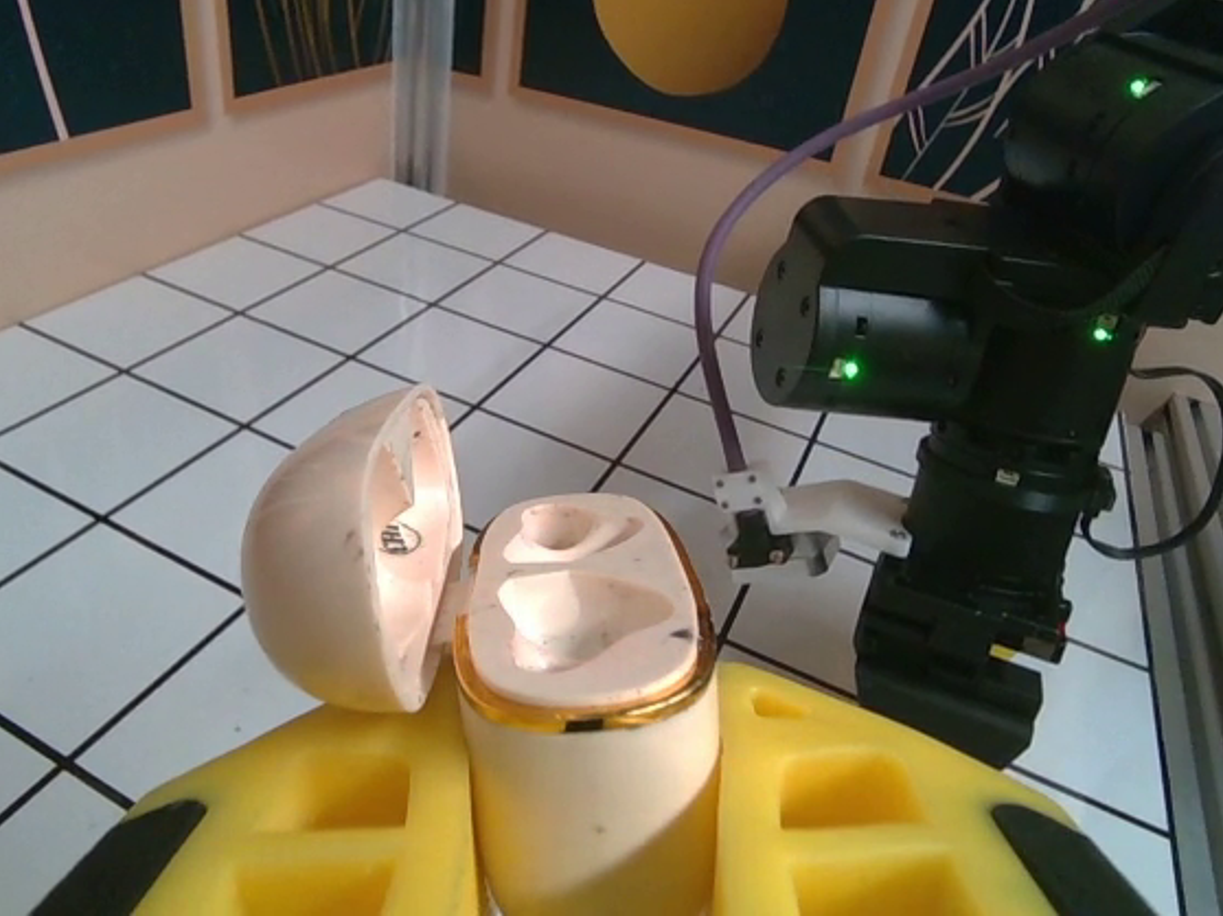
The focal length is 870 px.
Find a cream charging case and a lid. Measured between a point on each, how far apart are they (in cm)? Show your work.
Cream charging case: pixel (577, 630), depth ≈ 7.8 cm
Lid: pixel (351, 537), depth ≈ 7.2 cm
Offset across the image ≈ 2.1 cm
Depth offset = 7.8 - 7.2 = 0.6 cm
Total distance = sqrt(offset across the image^2 + depth offset^2) = sqrt(2.1^2 + 0.6^2) = 2.2 cm
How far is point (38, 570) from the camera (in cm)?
40.4
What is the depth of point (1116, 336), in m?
0.277
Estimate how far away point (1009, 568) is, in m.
0.304
